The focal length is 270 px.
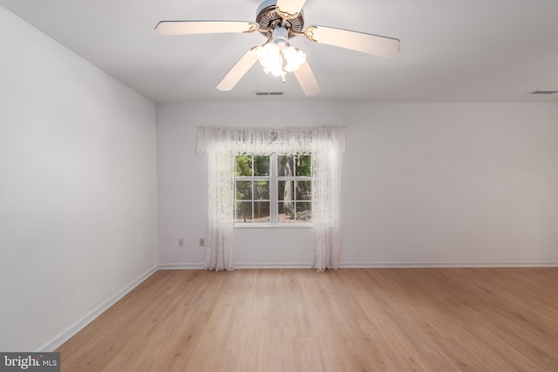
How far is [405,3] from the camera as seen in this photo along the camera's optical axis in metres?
1.68

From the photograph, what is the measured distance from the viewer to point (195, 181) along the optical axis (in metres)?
3.99

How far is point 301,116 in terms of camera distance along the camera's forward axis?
13.0ft

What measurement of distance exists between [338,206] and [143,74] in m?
2.91

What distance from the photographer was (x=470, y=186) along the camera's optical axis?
404 centimetres

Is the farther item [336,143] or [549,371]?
[336,143]

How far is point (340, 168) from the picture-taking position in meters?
3.92

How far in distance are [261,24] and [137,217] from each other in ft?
9.33

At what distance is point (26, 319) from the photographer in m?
1.90

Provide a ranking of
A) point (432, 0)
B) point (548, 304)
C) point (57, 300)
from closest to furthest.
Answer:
point (432, 0) → point (57, 300) → point (548, 304)

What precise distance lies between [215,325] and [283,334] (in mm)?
631

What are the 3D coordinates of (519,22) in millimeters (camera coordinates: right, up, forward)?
(1668, 1138, 1897)

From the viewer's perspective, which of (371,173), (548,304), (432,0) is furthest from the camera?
(371,173)

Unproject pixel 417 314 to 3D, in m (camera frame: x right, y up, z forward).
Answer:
(1.34, -1.26, 2.66)

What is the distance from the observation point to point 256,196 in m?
4.14

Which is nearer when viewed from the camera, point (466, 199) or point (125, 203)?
point (125, 203)

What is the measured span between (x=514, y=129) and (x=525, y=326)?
290 cm

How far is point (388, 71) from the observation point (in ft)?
9.12

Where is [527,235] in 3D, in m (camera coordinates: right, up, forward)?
(3.69, -0.74, 4.05)

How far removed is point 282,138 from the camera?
392 centimetres

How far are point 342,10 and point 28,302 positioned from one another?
9.53 ft

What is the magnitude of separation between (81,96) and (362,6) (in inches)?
96.5
